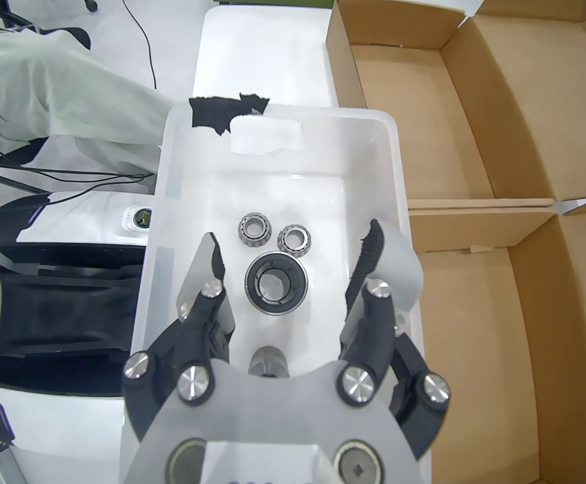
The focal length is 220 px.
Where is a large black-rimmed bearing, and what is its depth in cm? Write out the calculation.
Position in the image: (275, 269)
Endpoints: (263, 254), (289, 312)
Apparent size = √((289 - 263)² + (312 - 254)²) = 64 px
Physical size ≈ 5.2 cm
Depth = focal length × physical size / apparent size = 220 × 5.2 / 64 = 17.9 cm
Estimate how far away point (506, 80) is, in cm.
24.9
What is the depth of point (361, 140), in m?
0.215
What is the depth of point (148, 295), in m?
0.145
